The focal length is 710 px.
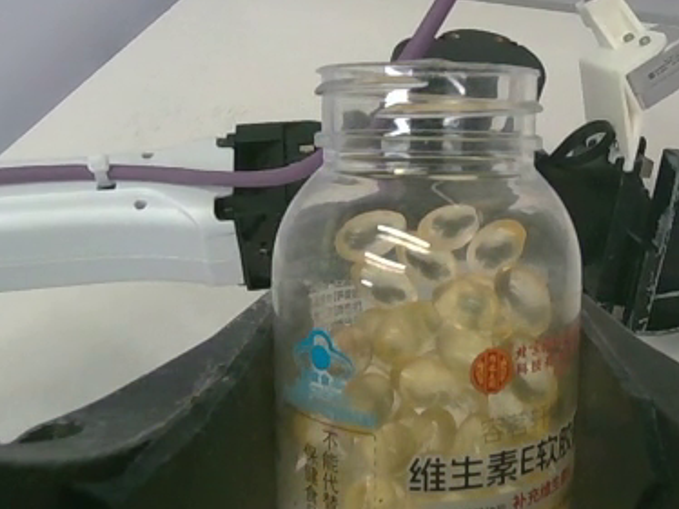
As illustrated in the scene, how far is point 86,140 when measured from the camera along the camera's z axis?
82.5 centimetres

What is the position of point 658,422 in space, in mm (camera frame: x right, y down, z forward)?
(35, 19, 75)

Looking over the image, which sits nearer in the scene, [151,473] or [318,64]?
[151,473]

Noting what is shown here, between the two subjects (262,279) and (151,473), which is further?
(262,279)

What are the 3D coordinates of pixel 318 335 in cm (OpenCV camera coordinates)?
(-0.3, 1.1, 9.8)

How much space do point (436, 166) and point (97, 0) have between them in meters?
0.998

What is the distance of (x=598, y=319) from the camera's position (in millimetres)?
114

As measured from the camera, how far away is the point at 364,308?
0.307 feet

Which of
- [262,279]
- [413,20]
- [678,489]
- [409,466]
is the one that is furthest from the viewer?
[413,20]

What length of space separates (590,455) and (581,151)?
268 millimetres

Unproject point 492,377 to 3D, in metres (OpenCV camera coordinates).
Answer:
(0.020, 0.016, 0.091)

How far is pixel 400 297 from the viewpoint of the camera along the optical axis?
9.2 cm

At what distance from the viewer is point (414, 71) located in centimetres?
9.4

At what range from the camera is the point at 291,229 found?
0.348 ft

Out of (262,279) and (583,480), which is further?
(262,279)

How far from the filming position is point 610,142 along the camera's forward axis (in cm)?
34.2

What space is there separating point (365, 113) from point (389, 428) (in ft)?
0.138

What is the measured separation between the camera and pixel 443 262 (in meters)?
0.091

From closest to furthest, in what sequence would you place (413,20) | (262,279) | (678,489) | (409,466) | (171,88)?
1. (678,489)
2. (409,466)
3. (262,279)
4. (413,20)
5. (171,88)

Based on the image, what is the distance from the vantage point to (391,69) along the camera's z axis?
9.6 cm

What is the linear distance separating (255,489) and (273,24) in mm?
804

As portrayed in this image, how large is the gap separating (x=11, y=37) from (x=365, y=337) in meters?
0.961

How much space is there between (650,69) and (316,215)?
28.8 cm
